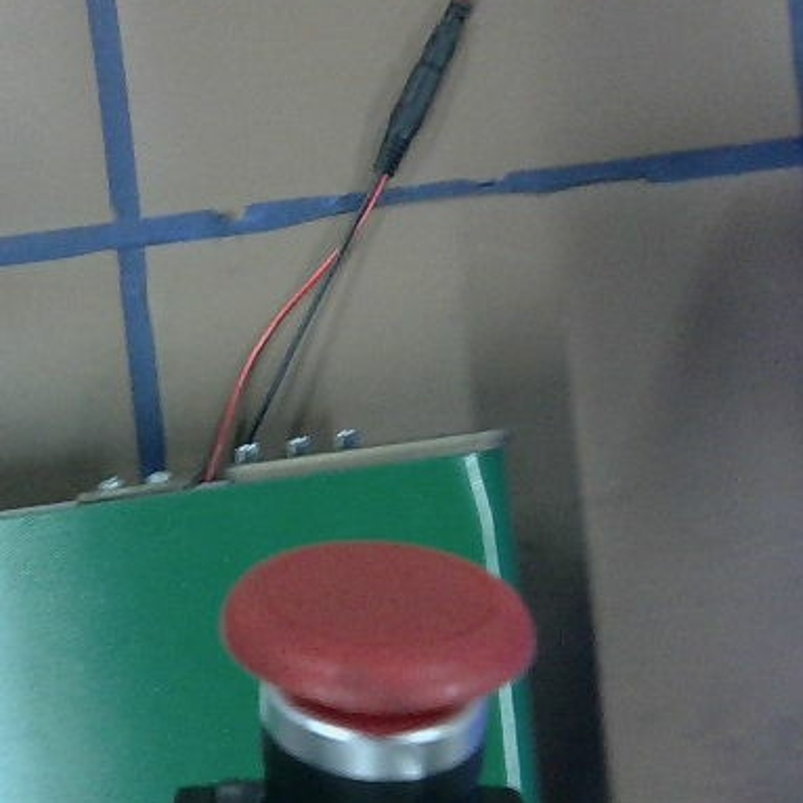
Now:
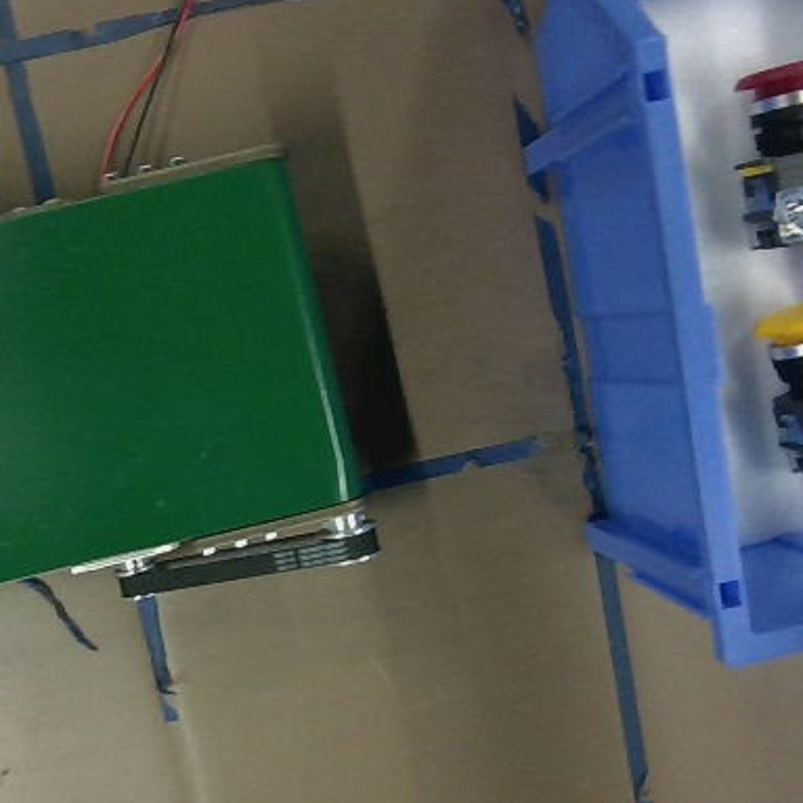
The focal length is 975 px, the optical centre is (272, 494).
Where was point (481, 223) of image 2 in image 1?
[745, 522]
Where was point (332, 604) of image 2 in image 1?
out of view
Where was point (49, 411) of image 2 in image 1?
[118, 773]
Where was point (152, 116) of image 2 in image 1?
[307, 334]
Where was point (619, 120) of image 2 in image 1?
out of view
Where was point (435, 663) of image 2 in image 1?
out of view
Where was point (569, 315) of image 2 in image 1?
out of view
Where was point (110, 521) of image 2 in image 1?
out of view
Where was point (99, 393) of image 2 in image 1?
[193, 755]
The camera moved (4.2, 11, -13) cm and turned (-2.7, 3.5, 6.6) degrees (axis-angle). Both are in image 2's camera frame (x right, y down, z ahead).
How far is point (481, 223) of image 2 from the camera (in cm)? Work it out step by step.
Same point in image 1: (745, 522)
Lens distortion: small
Without the rotation = (745, 522) rotated by (2.7, -3.5, -6.6) degrees = (671, 426)
Disparity in y = 426 - 223 = 203 px
Pixels from centre = 426 - 494 = -68 px
Depth = (focal length * move down - pixels from centre * move ahead) / disparity = (975 * 11 - (-68) * (-13)) / 203 = (10725 - 884) / 203 = 9841 / 203 = 48.5 cm
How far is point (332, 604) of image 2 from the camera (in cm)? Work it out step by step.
Same point in image 1: out of view, so can't triangulate
Estimated depth ~ 51.0 cm
